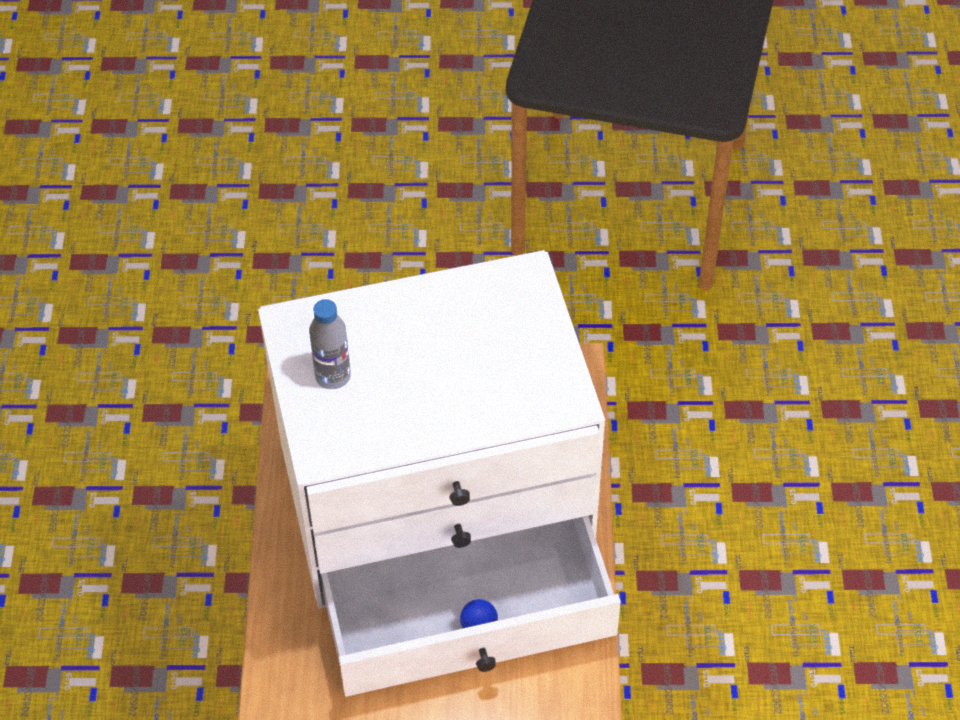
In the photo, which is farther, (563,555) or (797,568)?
(797,568)

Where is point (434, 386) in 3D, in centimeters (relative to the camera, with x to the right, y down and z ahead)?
(-6.0, 3.5, 254.5)

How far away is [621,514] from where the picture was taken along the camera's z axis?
3.525 metres

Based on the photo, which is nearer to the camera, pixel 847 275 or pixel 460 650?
pixel 460 650

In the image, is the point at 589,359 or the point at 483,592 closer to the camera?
the point at 483,592

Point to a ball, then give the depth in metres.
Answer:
(478, 613), 2.647 metres

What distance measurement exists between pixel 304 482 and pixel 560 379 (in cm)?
36.4

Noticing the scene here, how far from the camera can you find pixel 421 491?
99.22 inches

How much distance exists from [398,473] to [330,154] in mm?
1679

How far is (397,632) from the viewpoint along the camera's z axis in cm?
269.0

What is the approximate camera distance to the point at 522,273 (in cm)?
265.4

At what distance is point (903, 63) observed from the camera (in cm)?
417.9

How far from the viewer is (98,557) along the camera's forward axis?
3.483 metres

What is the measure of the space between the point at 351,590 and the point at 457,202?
1.398m

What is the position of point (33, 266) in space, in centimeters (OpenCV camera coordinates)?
(-89.0, -18.6, 387.5)

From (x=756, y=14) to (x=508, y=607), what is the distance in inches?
56.11

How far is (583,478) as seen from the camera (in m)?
2.596

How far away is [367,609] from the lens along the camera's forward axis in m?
2.712
